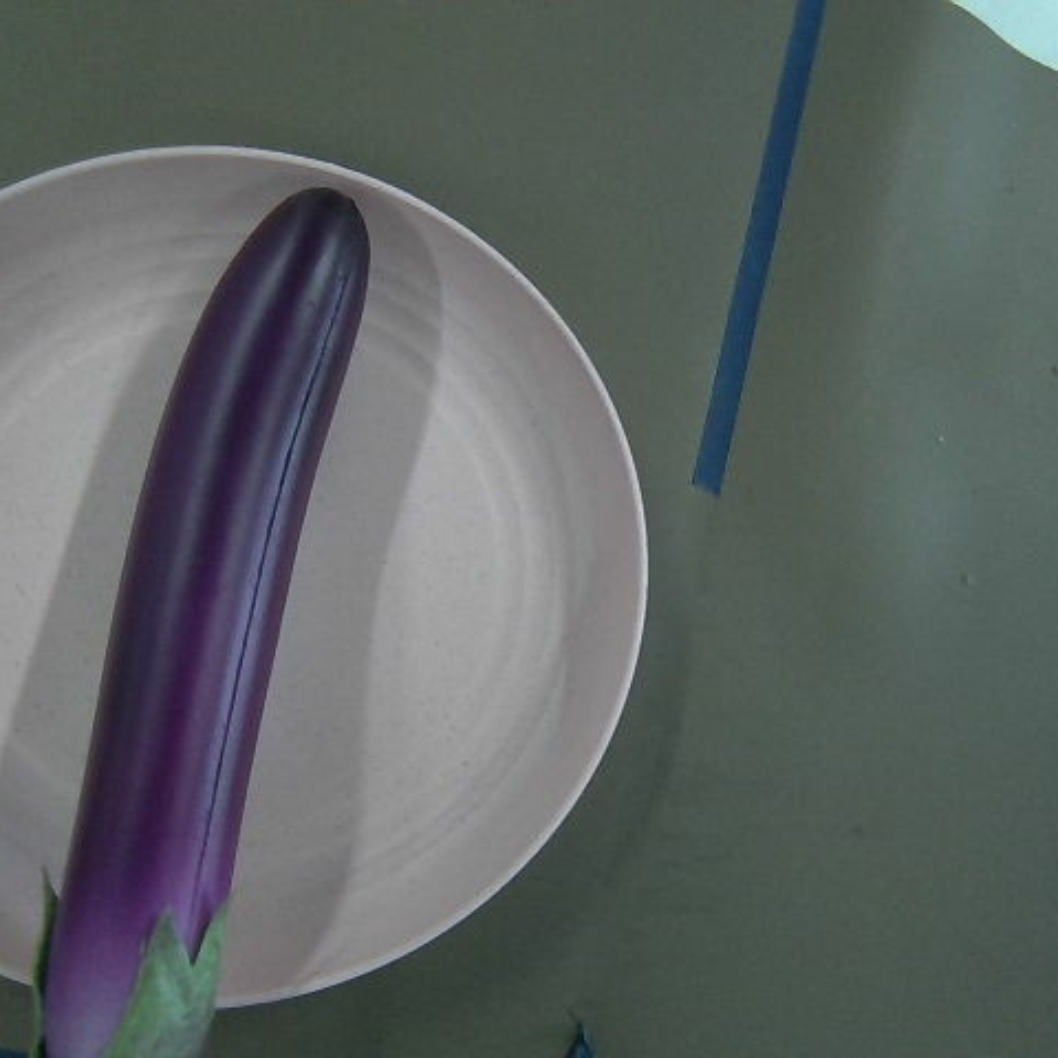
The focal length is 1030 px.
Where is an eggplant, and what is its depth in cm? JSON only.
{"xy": [126, 975], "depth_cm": 23.2}
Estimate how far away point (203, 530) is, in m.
0.25
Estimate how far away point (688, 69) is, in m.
0.35
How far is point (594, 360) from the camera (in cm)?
32.8
